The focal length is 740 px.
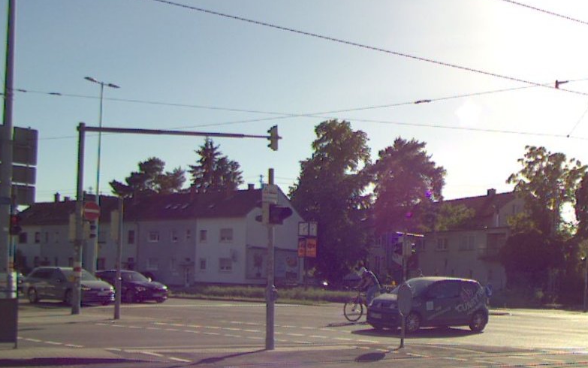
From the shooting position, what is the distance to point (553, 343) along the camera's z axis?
16385mm

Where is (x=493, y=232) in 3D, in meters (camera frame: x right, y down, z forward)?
(20.22, 4.65, 73.45)

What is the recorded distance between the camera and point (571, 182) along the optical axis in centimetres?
6395

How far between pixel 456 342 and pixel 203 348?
18.4 feet

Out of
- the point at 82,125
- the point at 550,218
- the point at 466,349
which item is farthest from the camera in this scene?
the point at 550,218

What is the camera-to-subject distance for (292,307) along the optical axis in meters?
28.1

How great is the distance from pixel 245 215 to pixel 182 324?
50.4 m

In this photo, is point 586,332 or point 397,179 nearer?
point 586,332

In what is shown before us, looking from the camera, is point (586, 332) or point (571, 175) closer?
point (586, 332)

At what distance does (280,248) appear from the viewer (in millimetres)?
73455

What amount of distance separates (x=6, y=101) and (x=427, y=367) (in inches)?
815

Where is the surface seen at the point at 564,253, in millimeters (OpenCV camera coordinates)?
(22932, 5558, 60680)

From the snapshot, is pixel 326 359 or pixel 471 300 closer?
pixel 326 359

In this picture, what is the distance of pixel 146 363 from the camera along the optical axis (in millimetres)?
11801

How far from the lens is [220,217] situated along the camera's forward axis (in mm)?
71882

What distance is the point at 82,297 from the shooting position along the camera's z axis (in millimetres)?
29527

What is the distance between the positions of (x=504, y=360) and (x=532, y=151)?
55419mm

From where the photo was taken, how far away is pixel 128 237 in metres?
81.2

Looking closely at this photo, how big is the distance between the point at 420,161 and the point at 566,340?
60.1 metres

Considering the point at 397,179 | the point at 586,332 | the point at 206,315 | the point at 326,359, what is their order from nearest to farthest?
1. the point at 326,359
2. the point at 586,332
3. the point at 206,315
4. the point at 397,179

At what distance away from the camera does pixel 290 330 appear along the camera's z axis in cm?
1808

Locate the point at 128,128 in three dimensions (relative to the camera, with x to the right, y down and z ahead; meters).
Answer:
(-5.54, -1.76, 26.15)

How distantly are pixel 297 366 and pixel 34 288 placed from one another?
22374 mm
